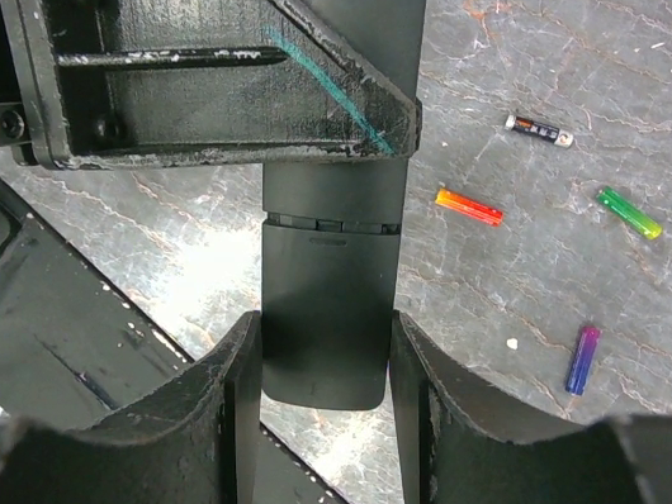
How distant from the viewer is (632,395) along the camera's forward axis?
31.0 centimetres

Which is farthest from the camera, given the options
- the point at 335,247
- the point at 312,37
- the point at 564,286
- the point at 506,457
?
the point at 564,286

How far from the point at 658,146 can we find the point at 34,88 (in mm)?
342

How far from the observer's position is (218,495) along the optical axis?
0.250ft

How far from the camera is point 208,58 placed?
111 millimetres

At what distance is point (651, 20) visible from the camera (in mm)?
316

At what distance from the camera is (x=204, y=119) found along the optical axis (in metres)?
0.12

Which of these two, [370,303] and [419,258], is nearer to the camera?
[370,303]

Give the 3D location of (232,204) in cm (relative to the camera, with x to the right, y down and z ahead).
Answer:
(-6.9, -3.2, 33.4)

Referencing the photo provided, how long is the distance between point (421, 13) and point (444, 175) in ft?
0.70

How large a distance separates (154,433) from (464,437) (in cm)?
4.0

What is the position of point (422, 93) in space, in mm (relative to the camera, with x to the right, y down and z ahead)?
(57, -104, 326)

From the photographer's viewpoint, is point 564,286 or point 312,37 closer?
point 312,37

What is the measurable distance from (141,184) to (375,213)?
0.26 metres

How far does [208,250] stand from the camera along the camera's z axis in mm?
335

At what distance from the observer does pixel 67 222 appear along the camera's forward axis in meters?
0.34

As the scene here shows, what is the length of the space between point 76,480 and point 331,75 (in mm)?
95

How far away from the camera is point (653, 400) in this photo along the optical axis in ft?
1.01

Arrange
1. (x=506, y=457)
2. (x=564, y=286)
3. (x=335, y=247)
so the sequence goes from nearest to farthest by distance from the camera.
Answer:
(x=506, y=457) < (x=335, y=247) < (x=564, y=286)

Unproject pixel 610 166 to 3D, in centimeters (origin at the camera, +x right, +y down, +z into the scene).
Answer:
(17.5, -5.5, 31.6)

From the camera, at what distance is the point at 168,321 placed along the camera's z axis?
0.34 meters

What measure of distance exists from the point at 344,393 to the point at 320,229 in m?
0.05
